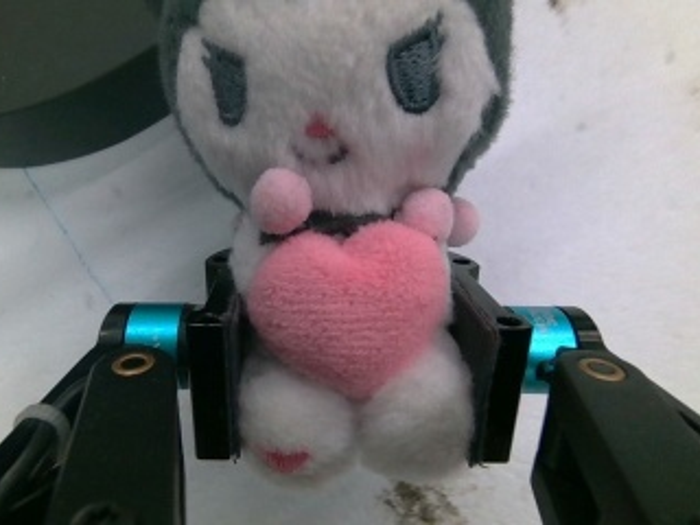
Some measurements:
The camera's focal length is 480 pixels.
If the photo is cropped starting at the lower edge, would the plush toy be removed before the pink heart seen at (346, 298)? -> No.
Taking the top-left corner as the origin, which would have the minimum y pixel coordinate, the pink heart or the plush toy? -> The plush toy.
